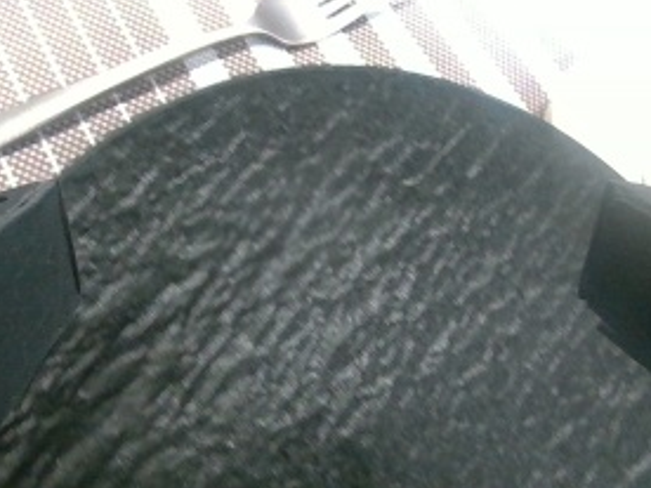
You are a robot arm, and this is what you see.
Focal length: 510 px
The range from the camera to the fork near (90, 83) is sixteen centimetres.
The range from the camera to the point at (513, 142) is fifteen centimetres.
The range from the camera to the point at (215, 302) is thirteen centimetres.
